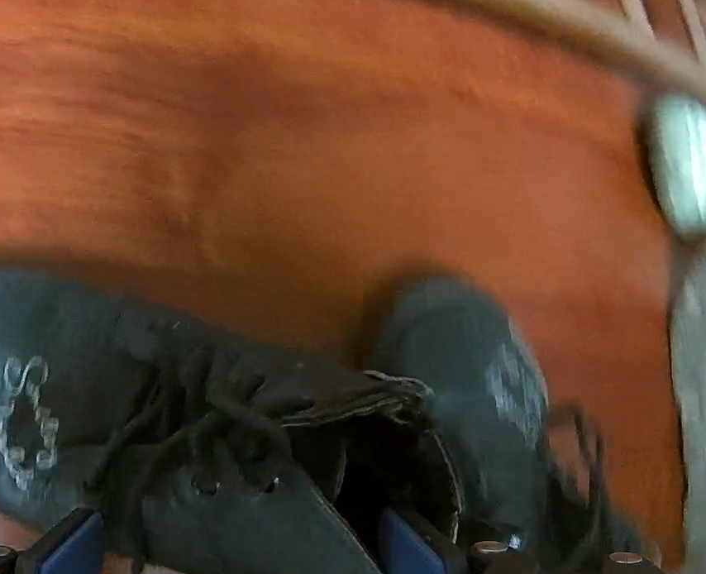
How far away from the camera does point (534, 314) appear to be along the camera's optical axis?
279mm

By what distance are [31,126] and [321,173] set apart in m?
0.11

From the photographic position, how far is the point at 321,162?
0.803ft

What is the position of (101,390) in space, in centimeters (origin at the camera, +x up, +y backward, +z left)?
(-2.7, -15.3, 6.6)

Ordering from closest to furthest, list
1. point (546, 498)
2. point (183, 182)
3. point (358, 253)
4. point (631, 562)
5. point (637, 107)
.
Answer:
point (631, 562)
point (546, 498)
point (183, 182)
point (358, 253)
point (637, 107)

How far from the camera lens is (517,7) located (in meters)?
0.25

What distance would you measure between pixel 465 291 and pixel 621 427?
0.14 metres

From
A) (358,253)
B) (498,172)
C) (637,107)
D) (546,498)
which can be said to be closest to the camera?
(546,498)

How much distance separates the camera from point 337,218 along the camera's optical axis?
9.57 inches

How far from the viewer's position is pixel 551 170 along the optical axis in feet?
0.99

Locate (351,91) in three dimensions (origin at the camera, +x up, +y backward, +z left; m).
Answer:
(0.084, -0.258, -0.002)

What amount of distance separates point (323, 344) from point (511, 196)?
0.397ft

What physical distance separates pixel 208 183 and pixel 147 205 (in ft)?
0.08

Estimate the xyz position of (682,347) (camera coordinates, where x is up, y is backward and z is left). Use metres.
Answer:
(-0.027, -0.312, -0.186)

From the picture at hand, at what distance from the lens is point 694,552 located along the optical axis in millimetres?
302

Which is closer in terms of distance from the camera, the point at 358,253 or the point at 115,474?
the point at 115,474

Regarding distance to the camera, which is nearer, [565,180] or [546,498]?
[546,498]

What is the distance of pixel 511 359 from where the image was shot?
22.1cm

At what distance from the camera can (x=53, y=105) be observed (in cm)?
20.2

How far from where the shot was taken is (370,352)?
232mm

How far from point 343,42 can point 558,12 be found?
0.10 meters

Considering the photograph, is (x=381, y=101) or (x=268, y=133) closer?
(x=268, y=133)
